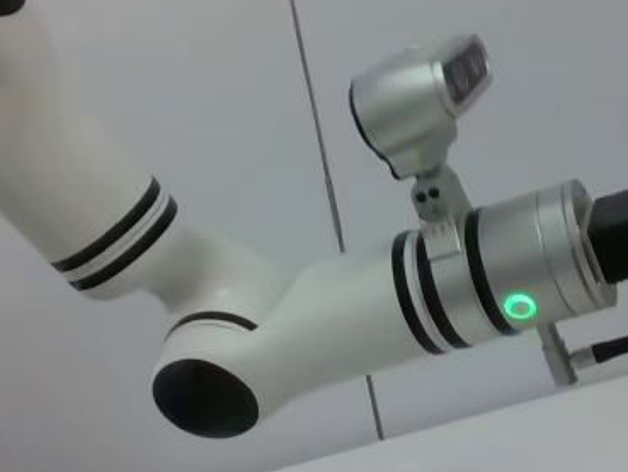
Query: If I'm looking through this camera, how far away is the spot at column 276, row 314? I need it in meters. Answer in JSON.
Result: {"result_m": 0.521}
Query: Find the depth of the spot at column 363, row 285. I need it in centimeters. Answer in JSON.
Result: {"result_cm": 49.7}
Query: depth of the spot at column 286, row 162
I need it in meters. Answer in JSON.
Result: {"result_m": 0.836}
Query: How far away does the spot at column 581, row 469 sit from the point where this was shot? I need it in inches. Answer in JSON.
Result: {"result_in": 26.0}
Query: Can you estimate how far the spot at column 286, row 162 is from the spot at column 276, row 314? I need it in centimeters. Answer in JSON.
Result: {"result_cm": 33.0}
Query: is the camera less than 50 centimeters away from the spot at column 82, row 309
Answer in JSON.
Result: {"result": false}
